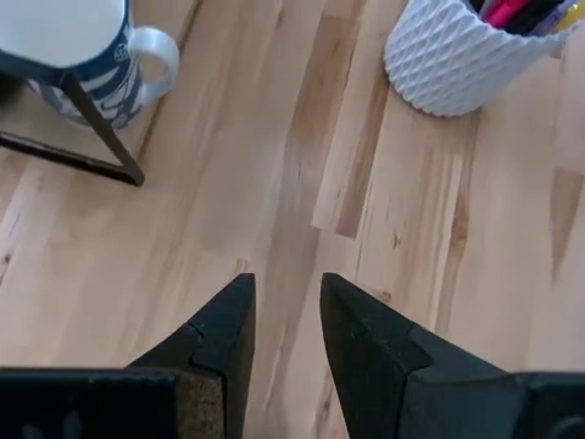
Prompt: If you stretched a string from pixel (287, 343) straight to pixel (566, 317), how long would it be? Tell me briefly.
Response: The distance of pixel (287, 343) from pixel (566, 317) is about 0.264 metres.

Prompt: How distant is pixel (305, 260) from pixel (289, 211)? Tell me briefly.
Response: The 3D distance between pixel (289, 211) and pixel (305, 260) comes to 0.048 metres.

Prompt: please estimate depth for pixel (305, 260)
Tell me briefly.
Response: The camera depth at pixel (305, 260) is 0.362 metres.

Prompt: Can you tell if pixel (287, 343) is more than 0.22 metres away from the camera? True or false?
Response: True.

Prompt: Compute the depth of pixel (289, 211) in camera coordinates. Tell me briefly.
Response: The camera is separated from pixel (289, 211) by 0.371 metres.

